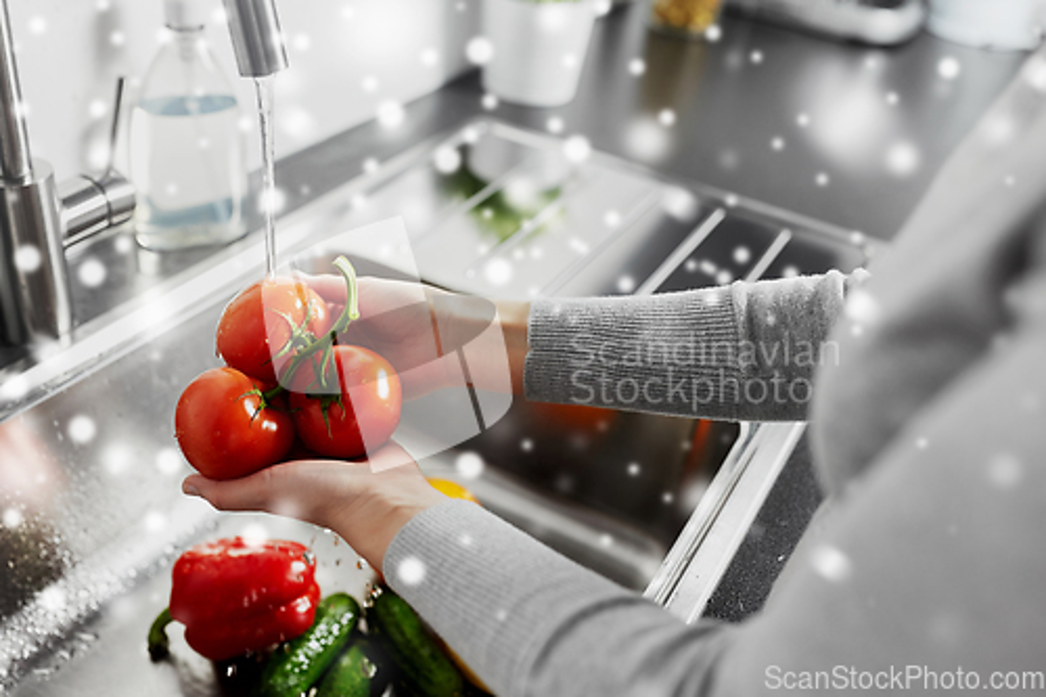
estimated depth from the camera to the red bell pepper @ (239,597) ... 84.9 cm.
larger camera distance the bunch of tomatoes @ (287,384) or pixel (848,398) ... The bunch of tomatoes @ (287,384).
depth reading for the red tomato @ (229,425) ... 79.1 cm.
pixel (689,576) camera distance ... 86.0 cm.
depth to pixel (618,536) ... 102.3 cm.
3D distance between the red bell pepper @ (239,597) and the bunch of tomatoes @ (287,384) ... 14.0 cm.
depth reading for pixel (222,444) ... 79.3 cm.
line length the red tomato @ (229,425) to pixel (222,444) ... 1.2 cm.
